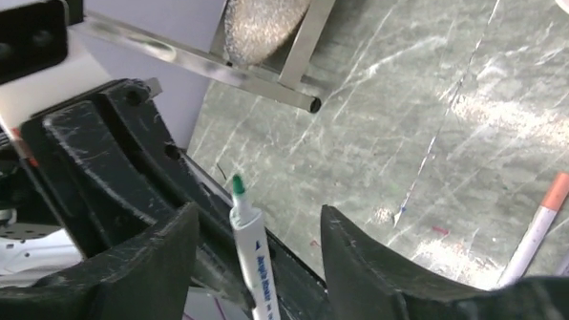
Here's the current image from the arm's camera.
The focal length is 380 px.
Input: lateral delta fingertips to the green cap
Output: 0.7 centimeters to the left
